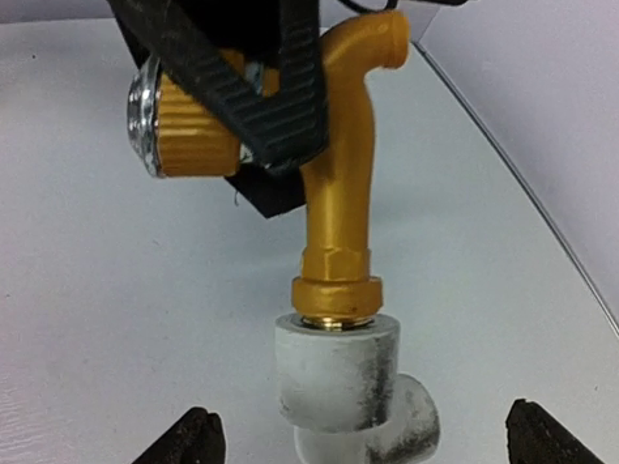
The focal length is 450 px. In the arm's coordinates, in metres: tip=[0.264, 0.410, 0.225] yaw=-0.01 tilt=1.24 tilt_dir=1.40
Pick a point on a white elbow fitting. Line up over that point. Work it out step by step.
White elbow fitting: pixel (346, 395)
Spot straight below the gripper: (323, 454)
Gap right in the image ≈ 0.000 m
Gap up in the image ≈ 0.014 m
Image right, in the arm's axes = (cos(yaw), sin(yaw)) = (cos(-0.01), sin(-0.01)) = (1.000, -0.010)
Image up, in the arm's axes = (-sin(yaw), cos(yaw)) = (0.010, 1.000)
Move = gap right × image right + gap up × image up = 0.000 × (1.000, -0.010) + 0.014 × (0.010, 1.000) = (0.000, 0.014) m
New position = tip + move = (0.264, 0.410) + (0.000, 0.014) = (0.264, 0.424) m
Length of the move = √(0.000² + 0.014²) = 0.014 m
Lined up before moving (within 0.02 m)? 0.014 < 0.02, so yes
